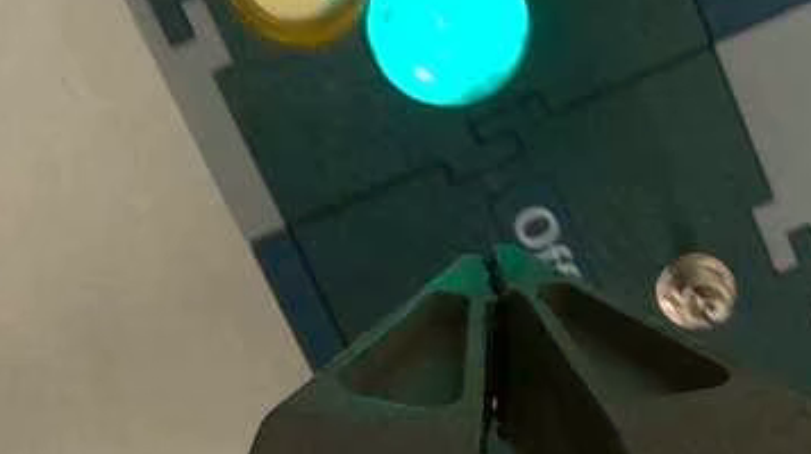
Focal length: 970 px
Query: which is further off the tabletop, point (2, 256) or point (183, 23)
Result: Point (183, 23) is higher.
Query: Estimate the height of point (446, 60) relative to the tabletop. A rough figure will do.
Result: Its height is 4 inches.
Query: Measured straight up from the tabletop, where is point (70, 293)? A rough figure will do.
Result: Its height is 0 inches.
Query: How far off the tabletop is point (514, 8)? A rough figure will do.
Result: It's 4 inches up.
